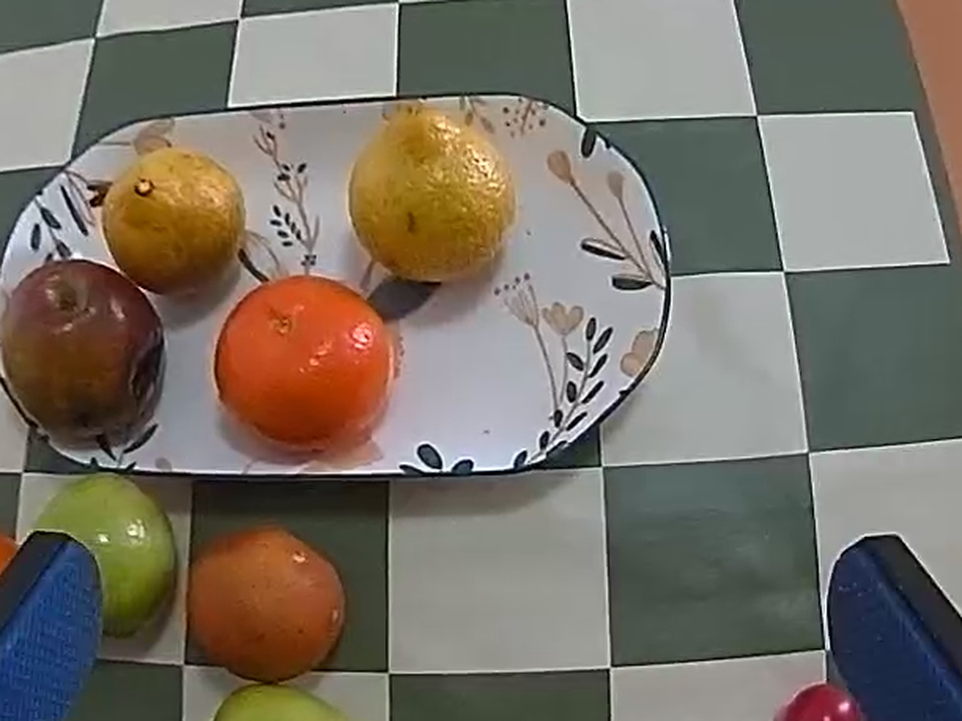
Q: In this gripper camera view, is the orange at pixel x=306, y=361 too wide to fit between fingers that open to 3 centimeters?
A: Yes
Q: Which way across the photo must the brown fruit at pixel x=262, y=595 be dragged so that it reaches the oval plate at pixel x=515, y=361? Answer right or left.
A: right
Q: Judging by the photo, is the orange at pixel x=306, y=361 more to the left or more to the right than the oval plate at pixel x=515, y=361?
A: left
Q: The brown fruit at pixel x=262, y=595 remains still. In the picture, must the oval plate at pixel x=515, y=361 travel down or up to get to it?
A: down
